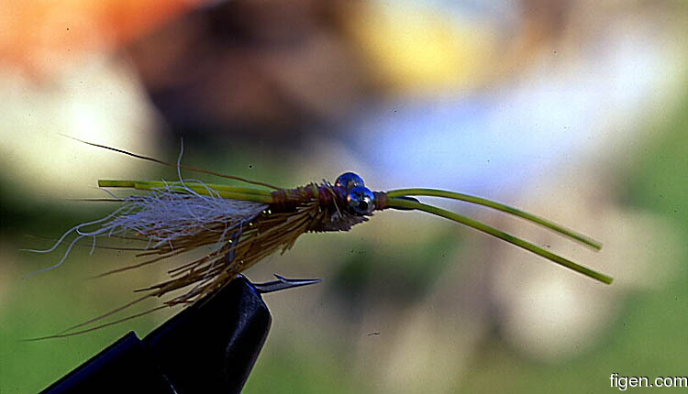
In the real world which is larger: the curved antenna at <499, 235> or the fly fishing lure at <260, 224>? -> Going with the fly fishing lure.
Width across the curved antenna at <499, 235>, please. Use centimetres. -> My estimate is 0.1 cm.
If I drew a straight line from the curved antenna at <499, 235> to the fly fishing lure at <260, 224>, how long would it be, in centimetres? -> I'd say 2.8 cm.
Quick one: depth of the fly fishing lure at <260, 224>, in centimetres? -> The camera is 8.9 cm from the fly fishing lure at <260, 224>.
